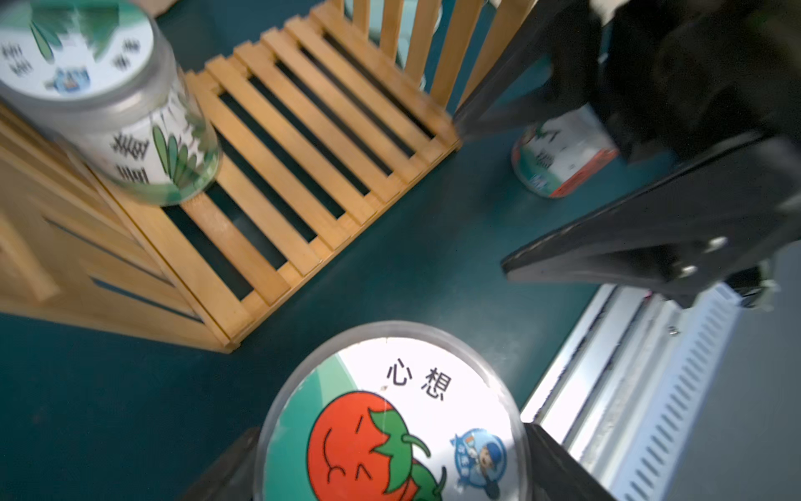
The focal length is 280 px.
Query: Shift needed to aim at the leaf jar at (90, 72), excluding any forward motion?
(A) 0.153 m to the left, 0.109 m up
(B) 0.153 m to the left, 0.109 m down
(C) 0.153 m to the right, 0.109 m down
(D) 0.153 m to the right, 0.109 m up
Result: A
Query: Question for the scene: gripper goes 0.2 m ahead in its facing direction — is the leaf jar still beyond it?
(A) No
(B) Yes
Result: A
